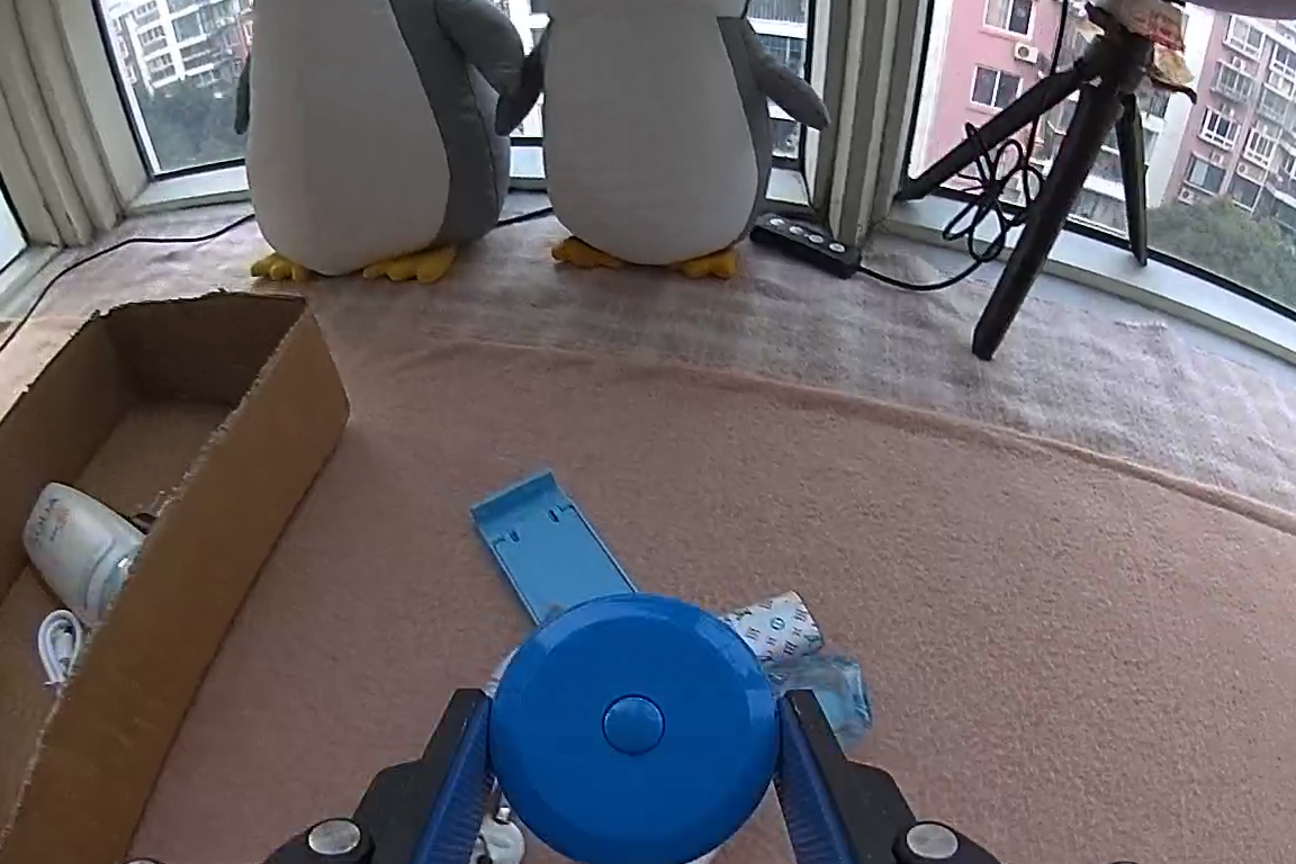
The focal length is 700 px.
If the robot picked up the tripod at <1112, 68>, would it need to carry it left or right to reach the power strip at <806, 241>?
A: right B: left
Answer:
B
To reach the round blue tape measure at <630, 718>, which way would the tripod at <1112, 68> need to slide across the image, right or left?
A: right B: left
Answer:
B
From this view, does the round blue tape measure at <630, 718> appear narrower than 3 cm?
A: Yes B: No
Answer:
B
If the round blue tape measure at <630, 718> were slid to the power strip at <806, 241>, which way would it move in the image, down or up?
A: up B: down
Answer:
A
